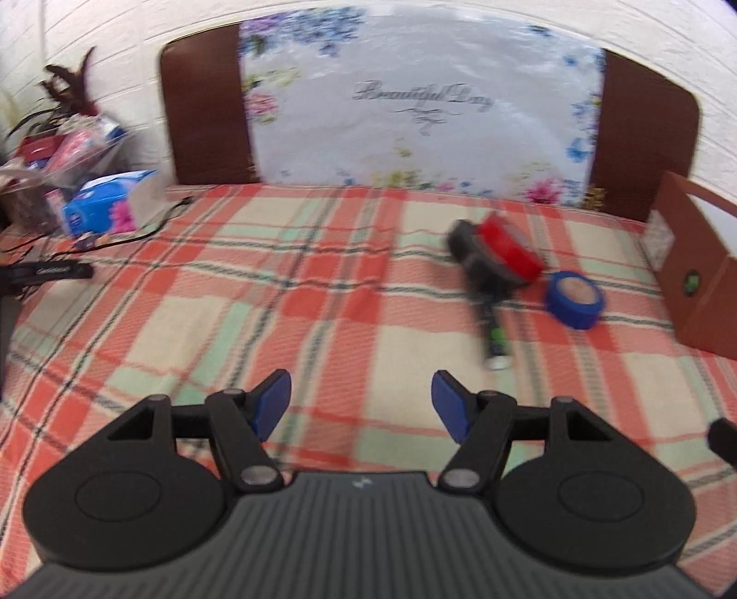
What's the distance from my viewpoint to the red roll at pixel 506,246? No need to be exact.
248 mm
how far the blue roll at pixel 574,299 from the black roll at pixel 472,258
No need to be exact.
93 mm
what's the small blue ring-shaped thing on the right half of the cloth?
It looks like a roll of blue tape.
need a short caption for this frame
Gripper over a plaid cloth
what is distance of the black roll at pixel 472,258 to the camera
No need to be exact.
239 mm
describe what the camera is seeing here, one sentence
A black two-fingered gripper faces a plaid-covered surface with a few small items on it, a brown box to the right and a floral cloth-covered panel against a white brick wall at the back.
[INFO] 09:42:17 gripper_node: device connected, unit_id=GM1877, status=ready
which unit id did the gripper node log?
GM1877
